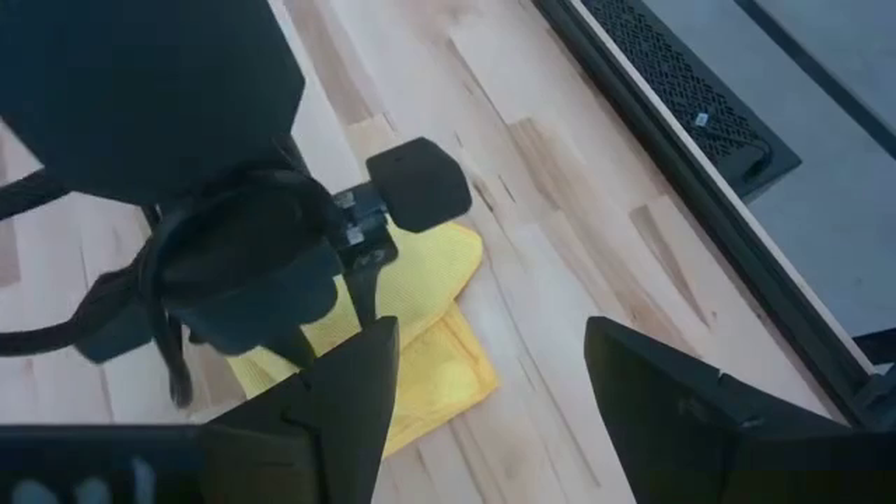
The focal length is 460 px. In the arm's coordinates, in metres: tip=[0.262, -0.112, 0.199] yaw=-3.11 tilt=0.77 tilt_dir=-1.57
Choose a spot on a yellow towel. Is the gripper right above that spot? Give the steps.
Yellow towel: at (445, 371)
Where the gripper would land: (455, 408)
Error right in the picture ≈ -0.007 m
Error up in the picture ≈ 0.024 m
Picture right, in the arm's axes = (cos(yaw), sin(yaw)) = (cos(-3.11), sin(-3.11)) = (-1.000, -0.032)
Picture up, in the arm's axes = (-sin(yaw), cos(yaw)) = (0.032, -1.000)
Move = error right · picture right + error up · picture up = -0.007 · (-1.000, -0.032) + 0.024 · (0.032, -1.000) = (0.008, -0.024) m
New position = tip + move = (0.262, -0.112) + (0.008, -0.024) = (0.270, -0.136) m
Length of the move = √(0.008² + (-0.024)²) = 0.025 m
Lined up (within 0.02 m)? 0.025 ≥ 0.02, so no
